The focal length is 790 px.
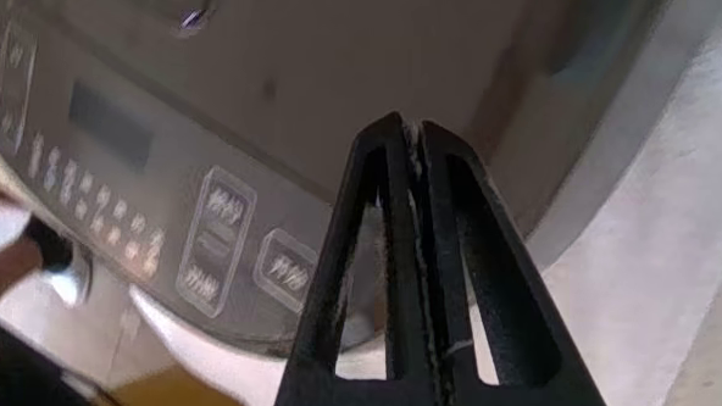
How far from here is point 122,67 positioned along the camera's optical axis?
0.266 m

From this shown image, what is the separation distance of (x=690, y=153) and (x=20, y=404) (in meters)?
0.510

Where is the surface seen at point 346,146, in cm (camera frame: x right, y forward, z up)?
(-0.4, 22.4, 1.6)

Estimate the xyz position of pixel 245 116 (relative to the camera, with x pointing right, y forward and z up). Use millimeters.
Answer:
(-35, 241, 27)

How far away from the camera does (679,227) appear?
373mm

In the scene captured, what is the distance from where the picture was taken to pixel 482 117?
20.9cm

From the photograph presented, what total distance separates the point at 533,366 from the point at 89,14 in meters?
0.230

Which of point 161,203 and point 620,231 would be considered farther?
point 620,231

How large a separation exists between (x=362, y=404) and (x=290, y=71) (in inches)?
6.46

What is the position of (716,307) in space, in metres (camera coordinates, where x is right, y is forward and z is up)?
(0.164, 0.371, -0.048)

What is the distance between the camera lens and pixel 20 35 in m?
0.293

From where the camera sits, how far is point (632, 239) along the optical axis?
0.381 m

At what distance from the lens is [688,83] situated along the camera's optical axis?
36.3cm

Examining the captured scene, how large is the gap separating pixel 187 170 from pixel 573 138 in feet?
0.402

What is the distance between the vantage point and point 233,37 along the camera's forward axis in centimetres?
23.9

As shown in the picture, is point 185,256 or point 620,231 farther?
point 620,231

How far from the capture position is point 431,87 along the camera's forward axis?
21.1 cm

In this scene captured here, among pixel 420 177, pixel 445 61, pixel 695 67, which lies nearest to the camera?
pixel 420 177

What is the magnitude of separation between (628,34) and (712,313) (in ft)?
0.669

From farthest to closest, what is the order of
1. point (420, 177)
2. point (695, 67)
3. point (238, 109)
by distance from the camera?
point (695, 67)
point (238, 109)
point (420, 177)

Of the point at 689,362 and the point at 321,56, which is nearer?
the point at 321,56

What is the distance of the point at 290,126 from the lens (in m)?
0.233
